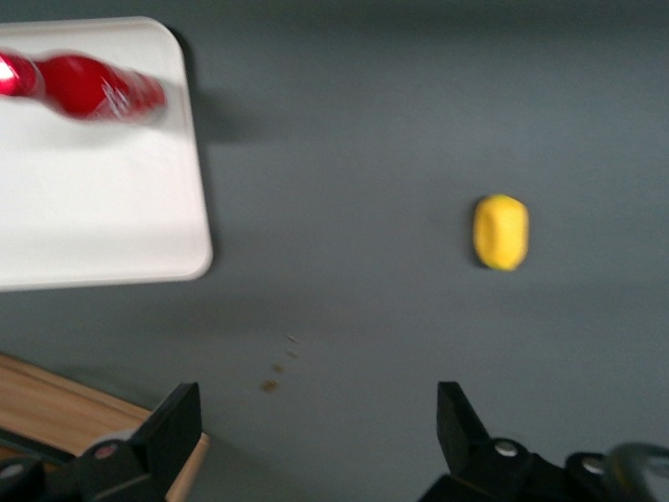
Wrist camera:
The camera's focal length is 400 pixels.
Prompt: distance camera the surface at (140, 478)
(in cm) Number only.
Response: 7.9

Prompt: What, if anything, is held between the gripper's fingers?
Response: Nothing

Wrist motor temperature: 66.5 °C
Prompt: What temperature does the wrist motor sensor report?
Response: 66.5 °C

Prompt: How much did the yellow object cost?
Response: The photo can't show what the yellow object cost.

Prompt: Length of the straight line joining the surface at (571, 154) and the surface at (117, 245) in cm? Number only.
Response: 51.2

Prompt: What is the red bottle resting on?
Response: The red bottle is lying on a white tray.

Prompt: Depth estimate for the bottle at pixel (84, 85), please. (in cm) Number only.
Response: 28.8

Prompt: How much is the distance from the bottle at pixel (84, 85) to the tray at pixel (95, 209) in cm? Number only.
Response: 19.0

